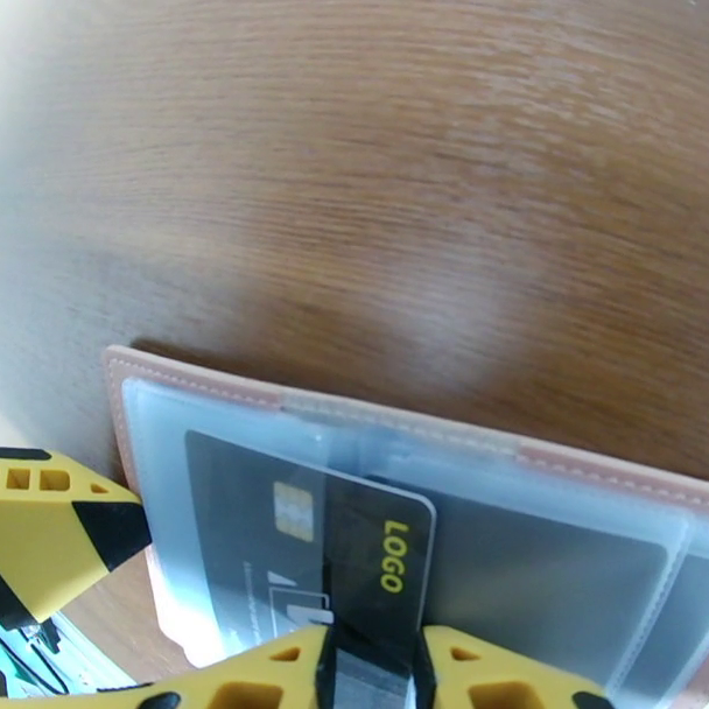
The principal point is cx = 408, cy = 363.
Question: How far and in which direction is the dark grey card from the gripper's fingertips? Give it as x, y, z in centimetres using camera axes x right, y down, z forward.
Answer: [-2.4, -2.3, 0.7]

